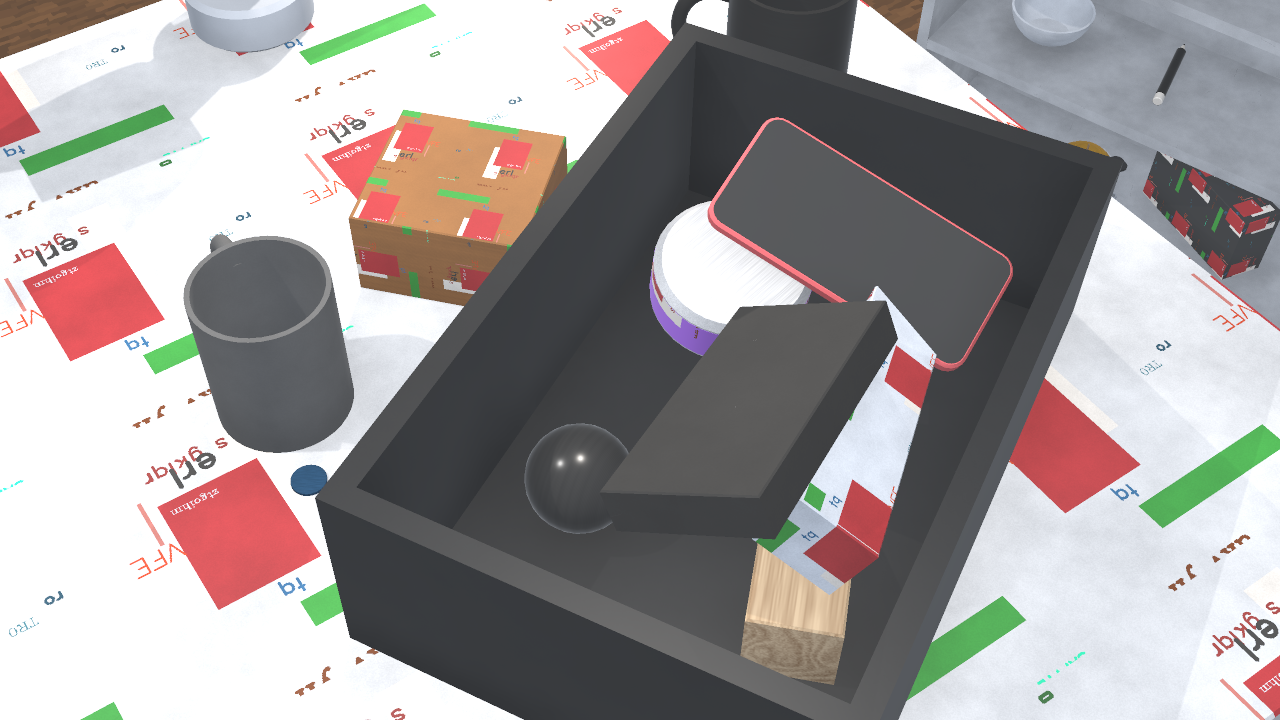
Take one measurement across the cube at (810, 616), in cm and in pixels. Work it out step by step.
Actual size: about 4.7 cm
Edges: (747, 606), (845, 622)
Apparent size = sqrt((845 - 747)^2 + (622 - 606)^2) = 99 px
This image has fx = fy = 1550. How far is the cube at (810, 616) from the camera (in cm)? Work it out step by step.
Depth = focal length * actual size / apparent size = 1550 * 4.7 / 99 = 73.6 cm
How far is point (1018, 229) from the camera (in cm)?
87.9
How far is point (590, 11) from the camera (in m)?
1.10
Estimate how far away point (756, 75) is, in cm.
88.9
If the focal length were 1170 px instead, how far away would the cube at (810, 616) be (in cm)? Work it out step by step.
Depth = focal length * actual size / apparent size = 1170 * 4.7 / 99 = 55.5 cm
